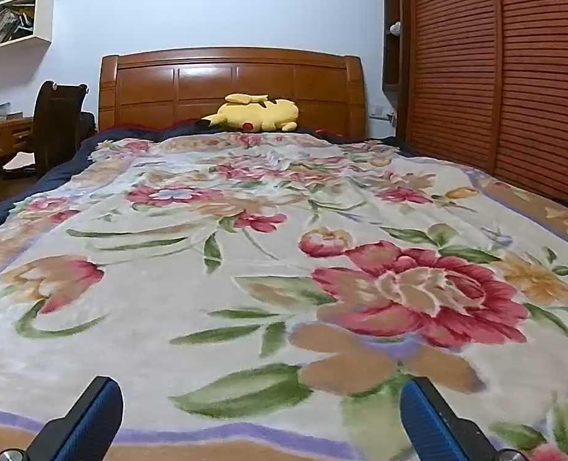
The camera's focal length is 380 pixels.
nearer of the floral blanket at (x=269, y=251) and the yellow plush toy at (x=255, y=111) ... The floral blanket
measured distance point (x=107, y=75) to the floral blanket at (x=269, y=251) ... 167 cm
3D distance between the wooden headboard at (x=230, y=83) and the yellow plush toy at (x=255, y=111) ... 26 cm
